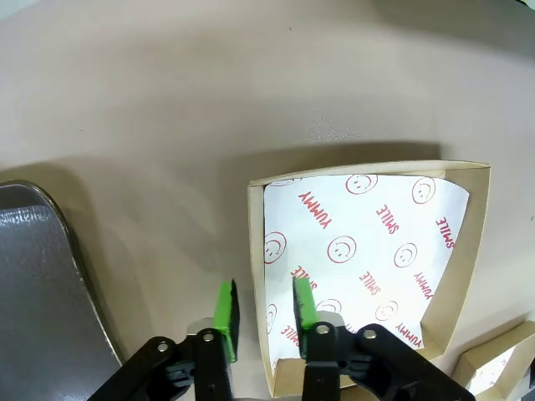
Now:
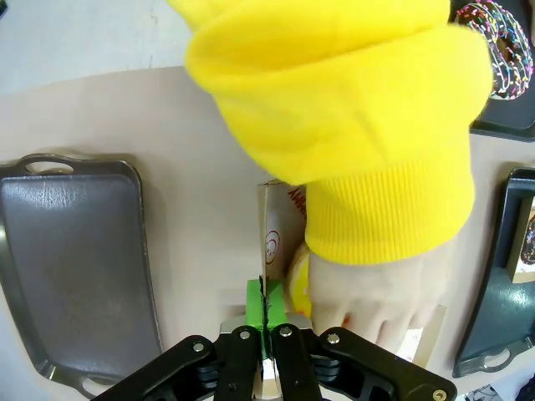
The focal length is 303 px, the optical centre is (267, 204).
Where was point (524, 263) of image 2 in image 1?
out of view
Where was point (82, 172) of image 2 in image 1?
out of view
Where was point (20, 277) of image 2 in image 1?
out of view
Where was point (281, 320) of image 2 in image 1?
on the gripper
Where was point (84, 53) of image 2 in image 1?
out of view
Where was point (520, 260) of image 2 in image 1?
out of view
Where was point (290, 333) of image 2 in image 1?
on the gripper
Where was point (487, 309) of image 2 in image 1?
out of view
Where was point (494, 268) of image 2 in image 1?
out of view
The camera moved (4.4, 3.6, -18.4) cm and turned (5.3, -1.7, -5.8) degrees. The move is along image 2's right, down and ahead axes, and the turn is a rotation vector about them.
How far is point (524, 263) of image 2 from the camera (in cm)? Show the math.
In image 1: out of view, so can't triangulate
Estimated depth ≈ 35.4 cm
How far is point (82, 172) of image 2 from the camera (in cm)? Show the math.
In image 1: out of view, so can't triangulate
Estimated depth ≈ 32.3 cm
